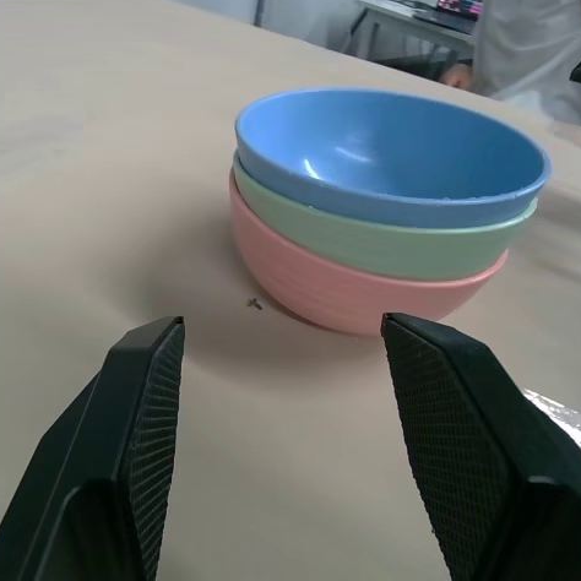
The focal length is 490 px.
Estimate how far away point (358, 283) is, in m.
0.184
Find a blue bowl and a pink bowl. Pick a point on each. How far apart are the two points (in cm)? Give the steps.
Blue bowl: at (378, 157), depth ≈ 27.5 cm
Pink bowl: at (340, 298), depth ≈ 19.2 cm
Gap in the image plane ≈ 8.8 cm
Depth gap = 27.5 - 19.2 = 8.3 cm
Distance = sqrt(gap in the image plane^2 + depth gap^2) = sqrt(8.8^2 + 8.3^2) = 12.1 cm
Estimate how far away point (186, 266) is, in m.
0.249
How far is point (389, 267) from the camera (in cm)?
17.8
